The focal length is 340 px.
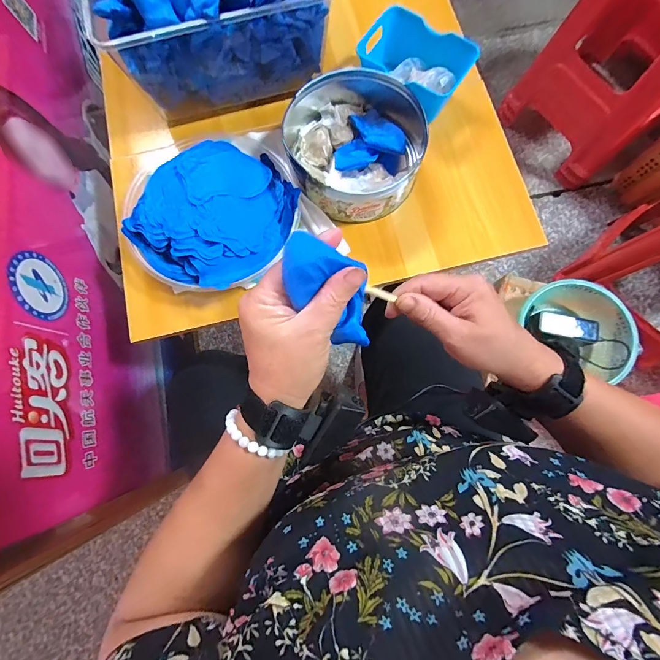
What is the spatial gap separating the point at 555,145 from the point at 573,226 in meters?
0.251

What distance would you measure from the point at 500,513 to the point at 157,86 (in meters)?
0.621

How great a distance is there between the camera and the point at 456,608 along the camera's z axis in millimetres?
181

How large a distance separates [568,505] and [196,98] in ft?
2.132

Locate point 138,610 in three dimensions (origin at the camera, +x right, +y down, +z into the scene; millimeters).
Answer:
(-137, 200, 244)

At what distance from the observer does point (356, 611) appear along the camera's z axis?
0.578ft

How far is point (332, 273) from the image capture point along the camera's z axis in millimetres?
244

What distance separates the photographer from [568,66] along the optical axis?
33.33 inches

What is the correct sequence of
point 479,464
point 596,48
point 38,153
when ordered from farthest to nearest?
point 596,48 > point 38,153 > point 479,464

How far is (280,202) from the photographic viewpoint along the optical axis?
489 millimetres

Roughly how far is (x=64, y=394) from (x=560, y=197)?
1.264 meters

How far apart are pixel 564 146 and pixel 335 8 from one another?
0.787 meters

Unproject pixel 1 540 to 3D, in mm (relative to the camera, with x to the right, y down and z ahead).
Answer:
(-314, 201, 326)

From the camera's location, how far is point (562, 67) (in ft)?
2.803

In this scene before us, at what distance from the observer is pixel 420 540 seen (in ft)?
0.686

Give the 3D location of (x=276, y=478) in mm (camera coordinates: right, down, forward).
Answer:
(-43, 120, 276)

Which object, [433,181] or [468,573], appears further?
[433,181]

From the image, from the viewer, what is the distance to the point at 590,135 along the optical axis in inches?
34.73

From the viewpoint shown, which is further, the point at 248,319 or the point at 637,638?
the point at 248,319

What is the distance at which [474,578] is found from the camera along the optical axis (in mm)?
192

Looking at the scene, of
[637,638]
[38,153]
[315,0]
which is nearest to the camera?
[637,638]

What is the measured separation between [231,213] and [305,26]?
0.257 meters

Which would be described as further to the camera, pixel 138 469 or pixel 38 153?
pixel 138 469
